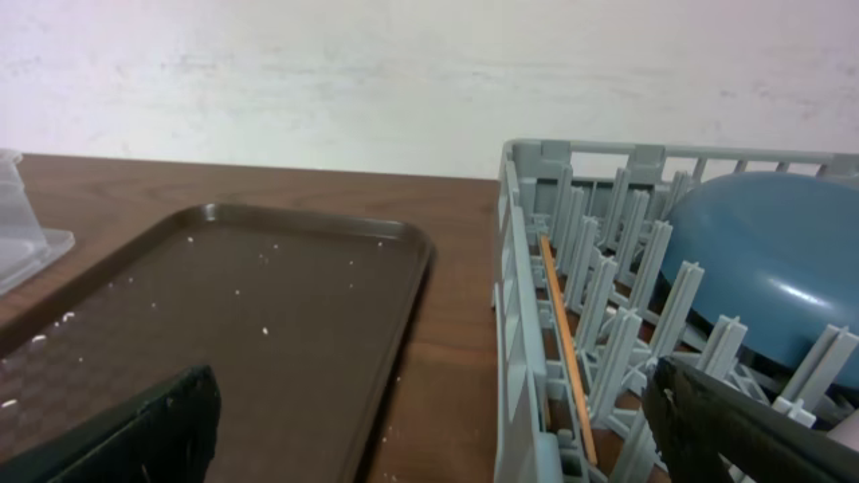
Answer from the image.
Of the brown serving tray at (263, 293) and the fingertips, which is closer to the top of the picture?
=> The brown serving tray at (263, 293) is closer to the top edge than the fingertips.
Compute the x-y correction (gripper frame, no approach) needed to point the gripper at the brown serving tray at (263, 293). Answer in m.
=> Go 0.15 metres to the left and 0.13 metres down.
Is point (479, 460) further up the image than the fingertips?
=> No.
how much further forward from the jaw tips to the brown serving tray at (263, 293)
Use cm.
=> 26 centimetres more.
